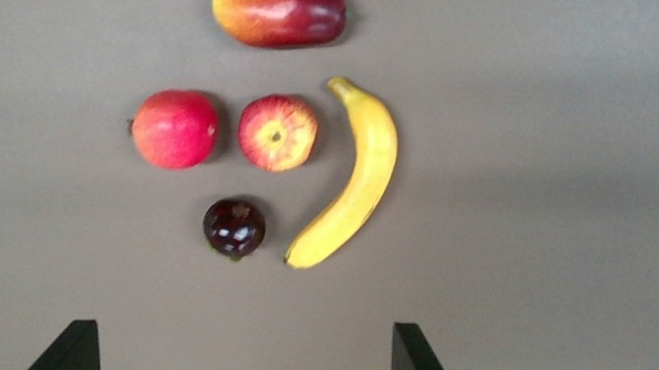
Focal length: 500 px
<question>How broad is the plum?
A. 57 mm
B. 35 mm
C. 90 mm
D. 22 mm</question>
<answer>A. 57 mm</answer>
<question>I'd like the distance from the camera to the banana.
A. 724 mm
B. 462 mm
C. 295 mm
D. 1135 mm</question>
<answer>B. 462 mm</answer>
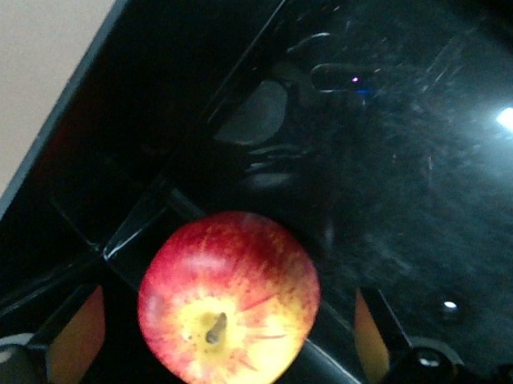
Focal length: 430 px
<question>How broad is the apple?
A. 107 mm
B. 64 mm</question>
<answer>B. 64 mm</answer>
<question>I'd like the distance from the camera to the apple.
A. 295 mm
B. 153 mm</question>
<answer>B. 153 mm</answer>
